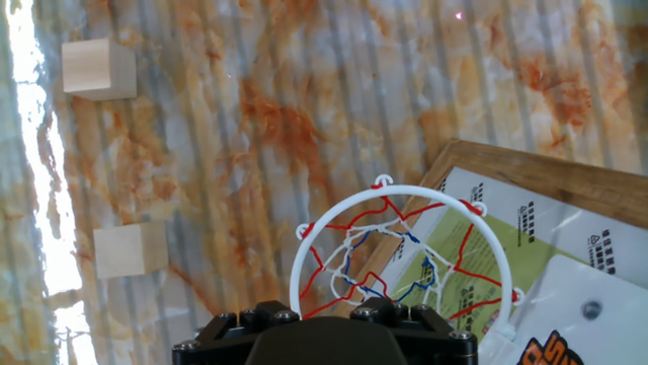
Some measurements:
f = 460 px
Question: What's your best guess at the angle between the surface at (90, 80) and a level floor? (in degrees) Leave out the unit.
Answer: 6

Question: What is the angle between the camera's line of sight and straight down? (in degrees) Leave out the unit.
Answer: 8

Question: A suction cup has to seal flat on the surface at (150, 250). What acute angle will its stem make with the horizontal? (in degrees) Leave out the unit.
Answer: 2

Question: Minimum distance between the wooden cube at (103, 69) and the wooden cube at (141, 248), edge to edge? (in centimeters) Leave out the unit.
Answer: 15.6

